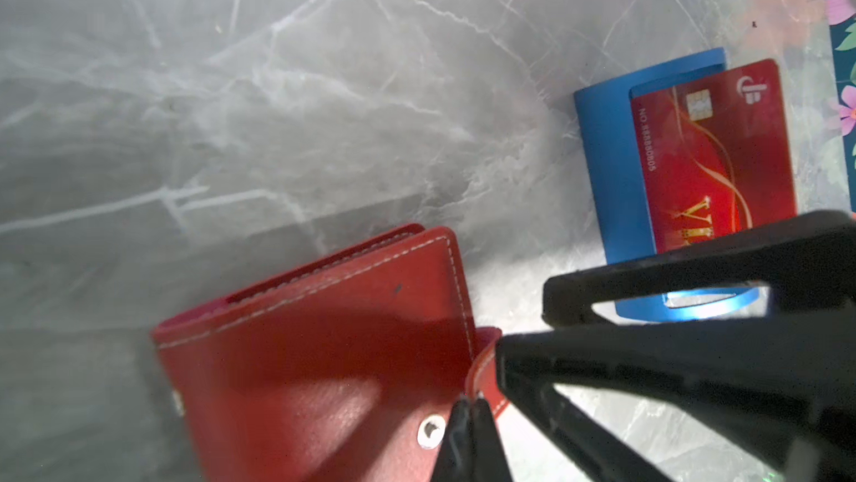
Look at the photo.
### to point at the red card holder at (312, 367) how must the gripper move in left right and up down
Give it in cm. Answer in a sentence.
The horizontal and vertical correction to target the red card holder is 4.0 centimeters left and 1.6 centimeters up.

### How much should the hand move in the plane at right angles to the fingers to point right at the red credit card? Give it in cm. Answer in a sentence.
For a straight-on approach to the red credit card, shift the end effector 9.6 centimeters right and 4.5 centimeters up.

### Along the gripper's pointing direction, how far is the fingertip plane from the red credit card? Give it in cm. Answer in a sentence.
Ignoring sideways offset, the red credit card is ahead of the fingertips along the gripper's axis by 9.0 centimeters.

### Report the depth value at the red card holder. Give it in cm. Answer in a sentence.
Measured from the camera, the red card holder is 8.8 centimeters away.

